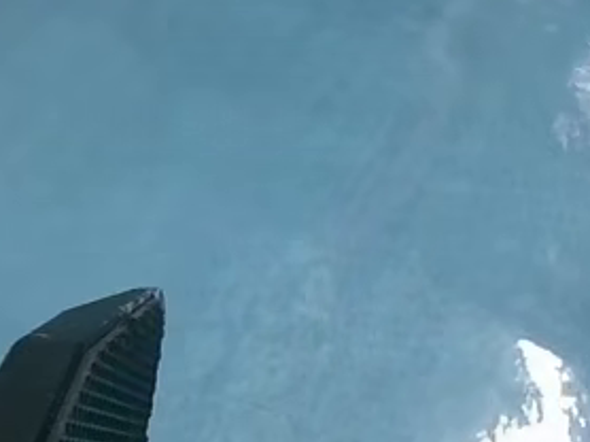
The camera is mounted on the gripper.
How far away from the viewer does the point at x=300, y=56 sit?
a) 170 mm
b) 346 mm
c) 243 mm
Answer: b
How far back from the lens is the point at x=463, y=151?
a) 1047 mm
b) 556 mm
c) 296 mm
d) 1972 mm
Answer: c
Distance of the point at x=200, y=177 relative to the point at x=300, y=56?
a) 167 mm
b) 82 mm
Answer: b
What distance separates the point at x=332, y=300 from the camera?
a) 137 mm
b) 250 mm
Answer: b
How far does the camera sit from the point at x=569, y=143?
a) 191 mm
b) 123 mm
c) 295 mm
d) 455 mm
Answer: c
